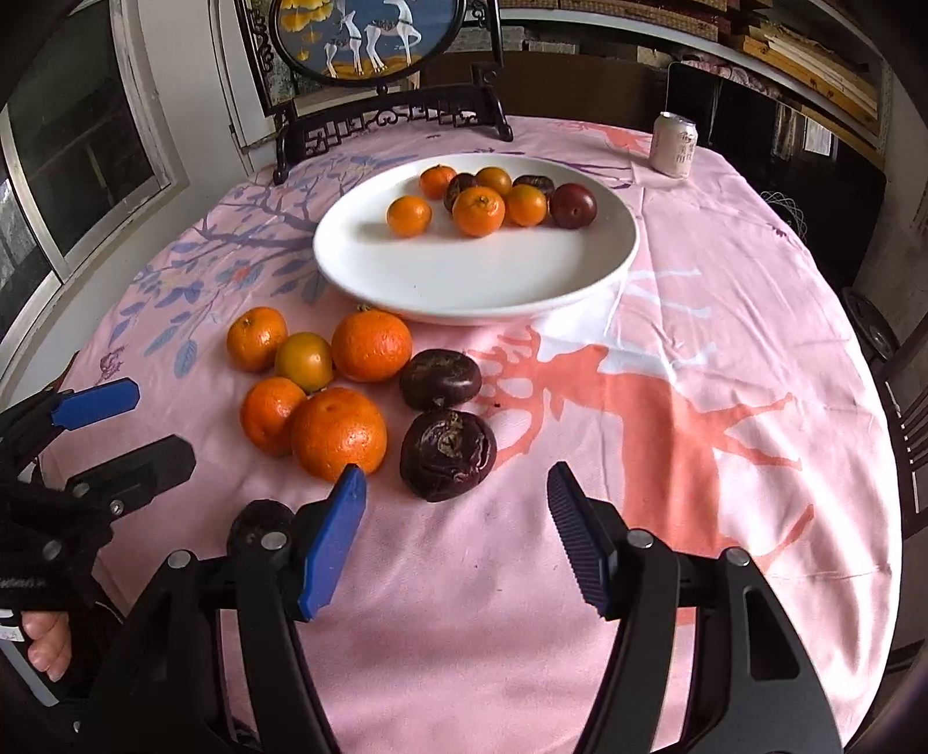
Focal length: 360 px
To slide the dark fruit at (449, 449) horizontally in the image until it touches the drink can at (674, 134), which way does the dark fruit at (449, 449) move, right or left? Right
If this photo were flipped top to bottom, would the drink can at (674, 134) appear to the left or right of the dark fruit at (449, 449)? Right
